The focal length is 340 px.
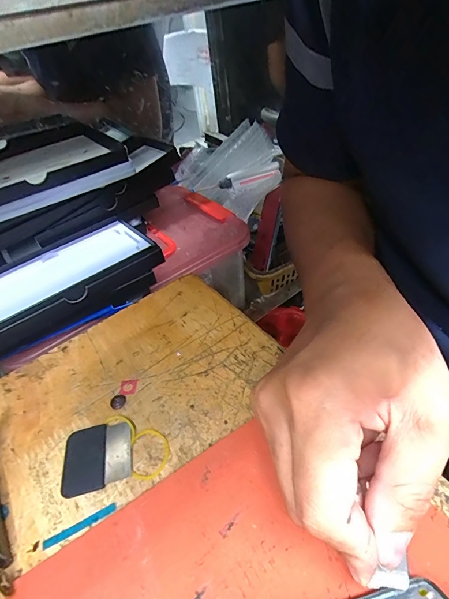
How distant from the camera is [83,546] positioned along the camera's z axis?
17.3cm

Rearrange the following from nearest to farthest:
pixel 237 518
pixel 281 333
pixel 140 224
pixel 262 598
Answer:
1. pixel 262 598
2. pixel 237 518
3. pixel 140 224
4. pixel 281 333

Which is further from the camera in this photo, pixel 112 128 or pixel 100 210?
pixel 112 128

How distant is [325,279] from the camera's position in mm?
215

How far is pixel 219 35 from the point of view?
0.648 meters

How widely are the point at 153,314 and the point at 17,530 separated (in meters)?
0.164

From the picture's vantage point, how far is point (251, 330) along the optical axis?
0.268 meters

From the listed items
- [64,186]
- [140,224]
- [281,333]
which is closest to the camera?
[64,186]

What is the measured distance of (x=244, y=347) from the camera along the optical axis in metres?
0.256

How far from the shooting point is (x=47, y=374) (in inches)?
10.19

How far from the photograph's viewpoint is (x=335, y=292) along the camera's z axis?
19.3cm

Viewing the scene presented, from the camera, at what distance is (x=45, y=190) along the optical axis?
324 millimetres

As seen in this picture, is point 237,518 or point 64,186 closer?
point 237,518

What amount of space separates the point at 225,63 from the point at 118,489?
767 millimetres

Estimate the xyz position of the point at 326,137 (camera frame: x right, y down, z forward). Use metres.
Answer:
(0.084, -0.134, 0.282)

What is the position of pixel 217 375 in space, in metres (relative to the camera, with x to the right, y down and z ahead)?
(-0.005, 0.054, 0.242)

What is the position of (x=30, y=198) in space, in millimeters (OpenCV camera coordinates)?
(-181, -94, 320)

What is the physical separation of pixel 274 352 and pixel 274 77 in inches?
29.04

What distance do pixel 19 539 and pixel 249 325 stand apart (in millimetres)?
190

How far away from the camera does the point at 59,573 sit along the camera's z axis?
16.5 centimetres

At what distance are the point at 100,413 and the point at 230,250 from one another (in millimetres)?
232

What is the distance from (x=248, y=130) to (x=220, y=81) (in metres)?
0.246
